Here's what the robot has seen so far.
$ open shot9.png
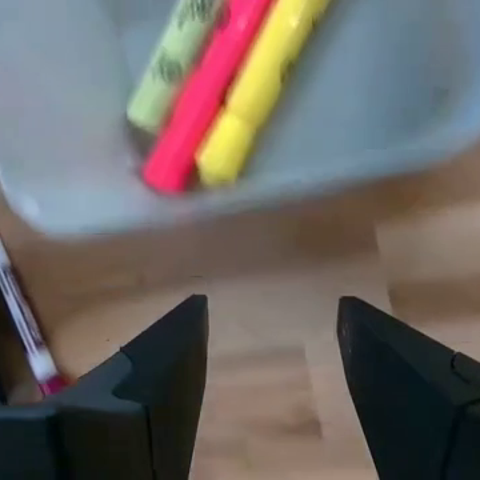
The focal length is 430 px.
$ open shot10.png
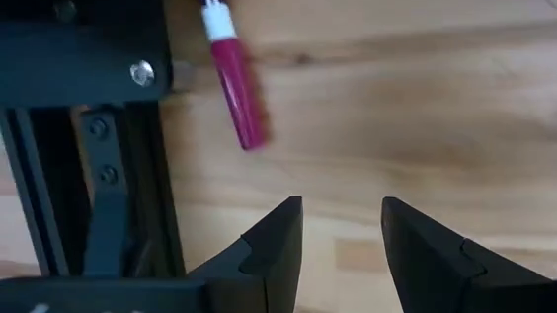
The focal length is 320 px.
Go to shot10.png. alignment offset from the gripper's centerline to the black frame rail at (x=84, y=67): Left 0.100m, up 0.046m
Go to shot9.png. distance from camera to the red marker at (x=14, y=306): 0.230m
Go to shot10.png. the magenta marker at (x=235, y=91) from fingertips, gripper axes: Left 0.044m, up 0.036m, forward 0.036m
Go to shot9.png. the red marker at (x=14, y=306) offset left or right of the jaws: Left 0.132m
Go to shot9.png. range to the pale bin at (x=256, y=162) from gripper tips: 0.091m
